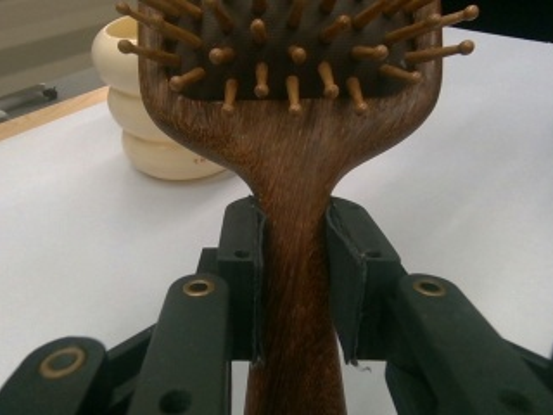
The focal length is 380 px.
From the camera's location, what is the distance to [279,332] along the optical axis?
8.1 centimetres

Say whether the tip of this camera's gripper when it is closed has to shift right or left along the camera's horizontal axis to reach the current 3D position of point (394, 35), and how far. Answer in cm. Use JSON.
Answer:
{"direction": "right", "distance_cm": 2.3}

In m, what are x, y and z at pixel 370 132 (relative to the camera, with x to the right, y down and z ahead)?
(0.021, -0.017, 0.087)

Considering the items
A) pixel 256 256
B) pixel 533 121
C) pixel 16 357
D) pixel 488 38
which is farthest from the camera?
pixel 488 38

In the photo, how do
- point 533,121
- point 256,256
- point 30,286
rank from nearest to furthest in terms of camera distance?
point 256,256, point 30,286, point 533,121

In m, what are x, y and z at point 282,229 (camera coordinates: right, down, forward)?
(0.001, 0.005, 0.085)

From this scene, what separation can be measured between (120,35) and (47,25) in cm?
122.2

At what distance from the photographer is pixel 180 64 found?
0.08 meters

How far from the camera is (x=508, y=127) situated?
1.024 feet

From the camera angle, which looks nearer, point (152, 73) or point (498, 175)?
point (152, 73)

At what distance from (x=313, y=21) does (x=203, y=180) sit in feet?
0.67

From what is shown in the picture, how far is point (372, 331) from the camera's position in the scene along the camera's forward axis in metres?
0.07

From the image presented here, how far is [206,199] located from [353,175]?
4.15 inches

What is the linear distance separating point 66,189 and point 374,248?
10.63 inches

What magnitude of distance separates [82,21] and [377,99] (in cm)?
146.8

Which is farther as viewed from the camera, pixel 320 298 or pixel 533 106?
pixel 533 106

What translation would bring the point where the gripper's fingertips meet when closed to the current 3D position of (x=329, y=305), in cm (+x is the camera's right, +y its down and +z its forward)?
(0.9, 1.4, -3.0)

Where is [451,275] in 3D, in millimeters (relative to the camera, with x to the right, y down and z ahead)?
(92, 36, 202)

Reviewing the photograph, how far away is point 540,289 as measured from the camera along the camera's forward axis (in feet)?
0.64

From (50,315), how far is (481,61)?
0.46 m

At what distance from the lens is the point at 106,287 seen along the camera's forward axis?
0.661ft

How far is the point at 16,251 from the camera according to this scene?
0.23 meters

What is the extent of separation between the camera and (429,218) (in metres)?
0.23

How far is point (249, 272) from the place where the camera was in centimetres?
6.8

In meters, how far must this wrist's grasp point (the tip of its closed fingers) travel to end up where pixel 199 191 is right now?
0.16

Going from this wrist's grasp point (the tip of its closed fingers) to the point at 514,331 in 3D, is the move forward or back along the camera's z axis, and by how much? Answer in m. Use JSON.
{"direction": "forward", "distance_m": 0.063}

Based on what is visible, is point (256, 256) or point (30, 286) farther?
point (30, 286)
